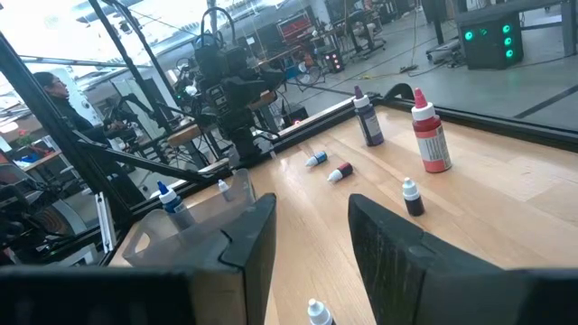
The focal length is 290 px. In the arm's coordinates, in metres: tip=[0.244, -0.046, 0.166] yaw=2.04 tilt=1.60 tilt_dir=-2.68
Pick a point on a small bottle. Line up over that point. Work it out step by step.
Small bottle: pixel (414, 203)
Spot straight below the gripper: below the image
Error right in the image: about 0.083 m
Error up in the image: about 0.210 m
Image right, in the arm's axes = (cos(yaw), sin(yaw)) = (cos(2.04), sin(2.04)) = (-0.452, 0.892)
Image up, in the arm's axes = (-sin(yaw), cos(yaw)) = (-0.892, -0.452)
Move = error right * image right + error up * image up = 0.083 * (-0.452, 0.892) + 0.210 * (-0.892, -0.452) = (-0.225, -0.021) m
New position = tip + move = (0.244, -0.046) + (-0.225, -0.021) = (0.019, -0.067) m
Length of the move = sqrt((-0.225)^2 + (-0.021)^2) = 0.226 m
Lined up to begin with (within 0.02 m)? 0.226 >= 0.02, so no
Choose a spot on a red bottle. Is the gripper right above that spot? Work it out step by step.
Red bottle: pixel (428, 129)
Spot straight below the gripper: below the image
Error right in the image: about 0.146 m
Error up in the image: about 0.278 m
Image right, in the arm's axes = (cos(yaw), sin(yaw)) = (cos(2.04), sin(2.04)) = (-0.452, 0.892)
Image up, in the arm's axes = (-sin(yaw), cos(yaw)) = (-0.892, -0.452)
Move = error right * image right + error up * image up = 0.146 * (-0.452, 0.892) + 0.278 * (-0.892, -0.452) = (-0.314, 0.005) m
New position = tip + move = (0.244, -0.046) + (-0.314, 0.005) = (-0.070, -0.041) m
Length of the move = sqrt((-0.314)^2 + 0.005^2) = 0.314 m
Lined up (within 0.02 m)? 0.314 >= 0.02, so no
